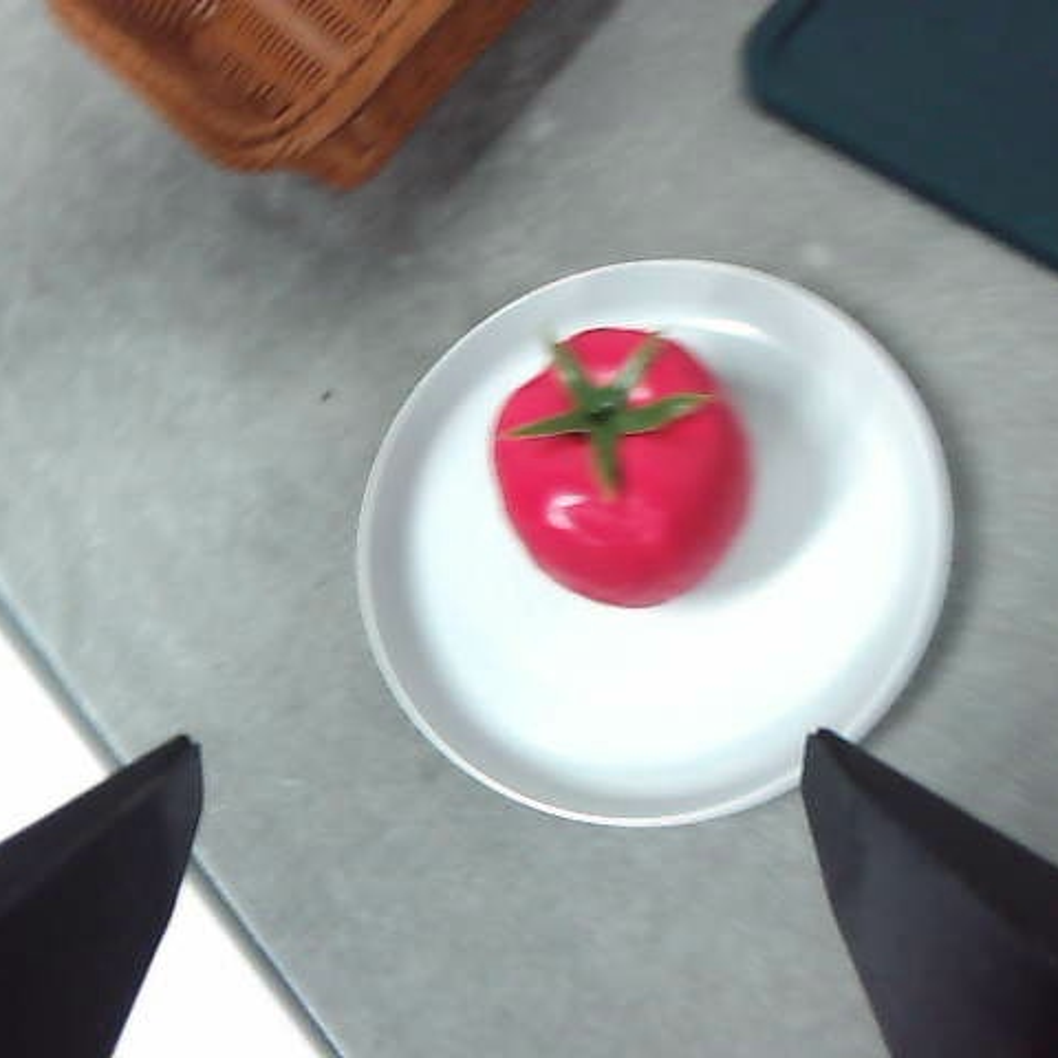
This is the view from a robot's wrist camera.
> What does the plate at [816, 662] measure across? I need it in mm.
About 188 millimetres.
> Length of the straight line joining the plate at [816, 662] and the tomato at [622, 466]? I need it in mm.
About 86 millimetres, straight-line.
